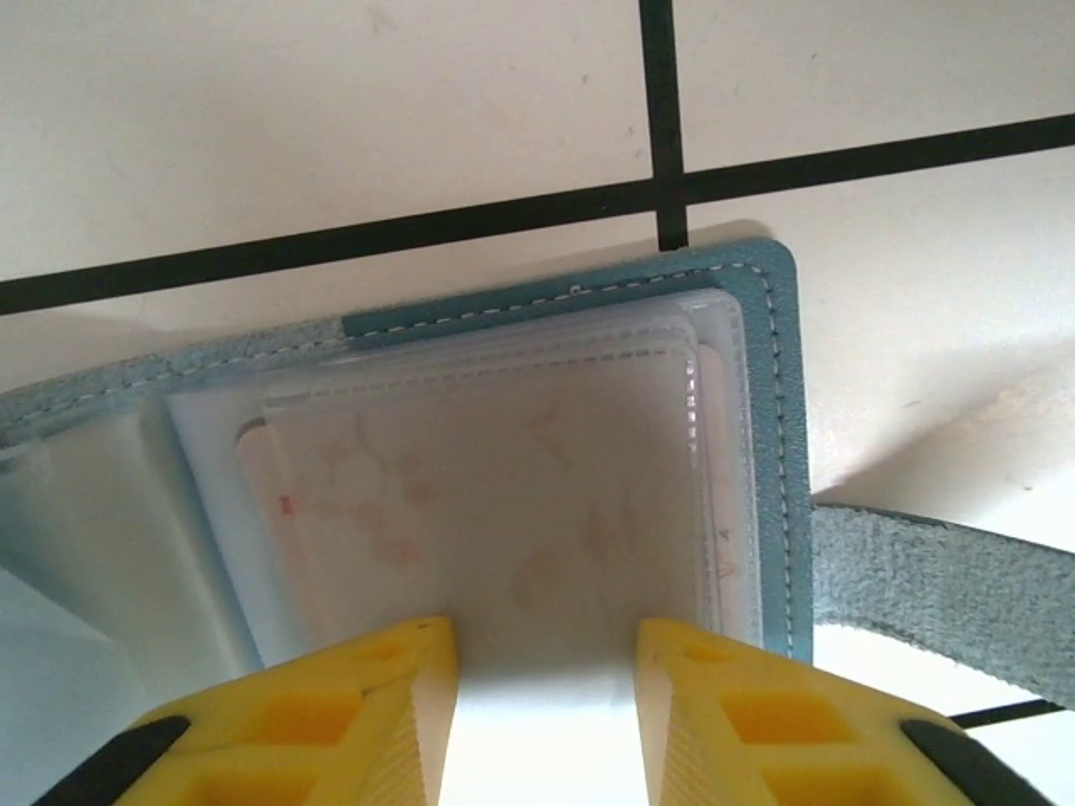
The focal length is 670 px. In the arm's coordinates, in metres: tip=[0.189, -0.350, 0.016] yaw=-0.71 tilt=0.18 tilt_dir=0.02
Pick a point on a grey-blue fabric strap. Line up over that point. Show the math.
Grey-blue fabric strap: pixel (941, 588)
Spot straight below the gripper: (542, 642)
Gap right in the picture ≈ 0.061 m
Gap up in the picture ≈ 0.003 m
Picture right, in the arm's axes = (cos(yaw), sin(yaw)) = (cos(-0.71), sin(-0.71)) = (0.758, -0.652)
Picture up, in the arm's axes = (-sin(yaw), cos(yaw)) = (0.652, 0.758)
Move = gap right × picture right + gap up × picture up = 0.061 × (0.758, -0.652) + 0.003 × (0.652, 0.758) = (0.048, -0.037) m
New position = tip + move = (0.189, -0.350) + (0.048, -0.037) = (0.237, -0.387) m
Length of the move = √(0.048² + (-0.037)²) = 0.061 m
Already lined up (within 0.02 m)? 0.061 ≥ 0.02, so no
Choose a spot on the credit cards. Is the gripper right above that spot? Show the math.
Credit cards: pixel (487, 521)
Spot straight below the gripper: (542, 642)
Gap right in the picture ≈ -0.008 m
Gap up in the picture ≈ 0.020 m
Picture right, in the arm's axes = (cos(yaw), sin(yaw)) = (cos(-0.71), sin(-0.71)) = (0.758, -0.652)
Picture up, in the arm's axes = (-sin(yaw), cos(yaw)) = (0.652, 0.758)
Move = gap right × picture right + gap up × picture up = -0.008 × (0.758, -0.652) + 0.020 × (0.652, 0.758) = (0.007, 0.020) m
New position = tip + move = (0.189, -0.350) + (0.007, 0.020) = (0.196, -0.330) m
Length of the move = √(0.007² + 0.020²) = 0.021 m
Lined up (within 0.02 m)? 0.021 ≥ 0.02, so no
